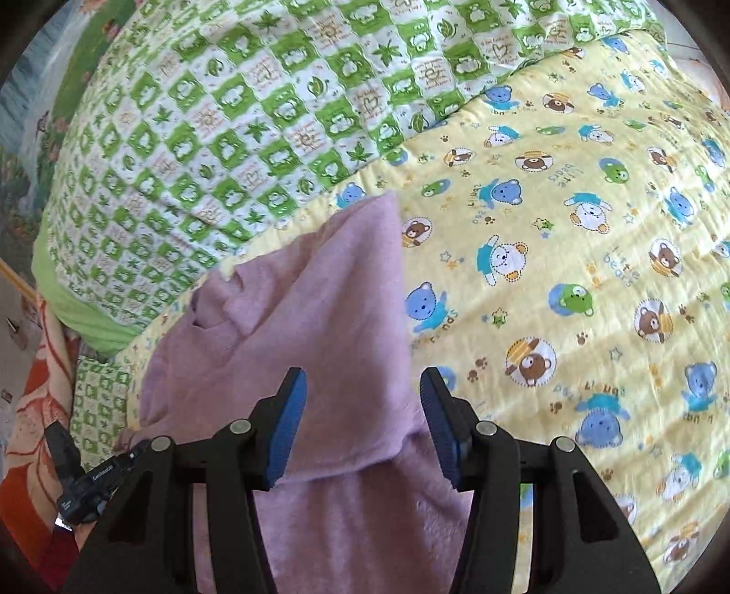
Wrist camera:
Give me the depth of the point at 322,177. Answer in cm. 29.6 centimetres from the camera.
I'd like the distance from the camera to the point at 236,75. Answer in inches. Estimated at 7.5 inches.
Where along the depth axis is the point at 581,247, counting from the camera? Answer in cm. It's 13.3 centimetres away.
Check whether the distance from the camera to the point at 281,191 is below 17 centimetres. No
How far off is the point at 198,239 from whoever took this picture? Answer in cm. Its depth is about 33.1 centimetres.
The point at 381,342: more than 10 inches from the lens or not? No
